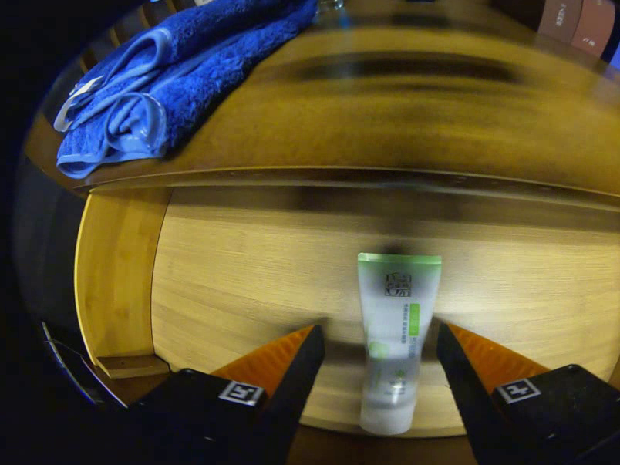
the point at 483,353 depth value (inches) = 3.2
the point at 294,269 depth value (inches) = 7.0
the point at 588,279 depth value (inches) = 3.9
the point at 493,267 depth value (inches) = 5.2
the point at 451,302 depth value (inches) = 5.4
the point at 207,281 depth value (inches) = 8.0
